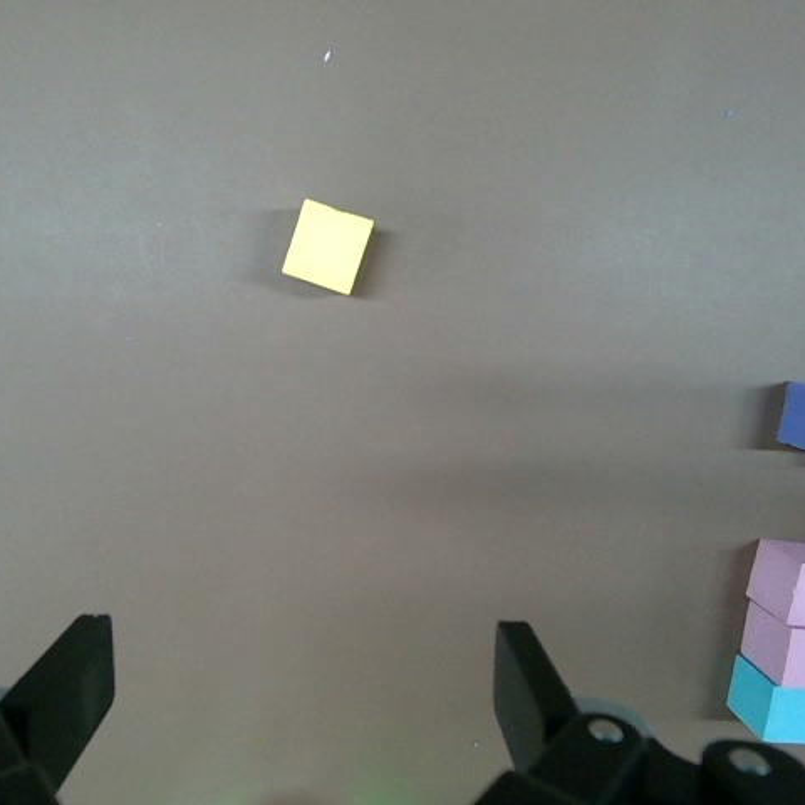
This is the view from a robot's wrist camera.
(1) To bring the yellow cube located at (327,247) to the purple block located at (804,586), is the motion to the right or to the left in the image?
Solution: right
(2) Is the purple block located at (804,586) down or up from the yellow cube located at (327,247), going by the image?
Solution: down
(3) Is the yellow cube located at (327,247) too wide for the robot's fingers, which open to 10 centimeters? Answer yes or no.
Solution: no
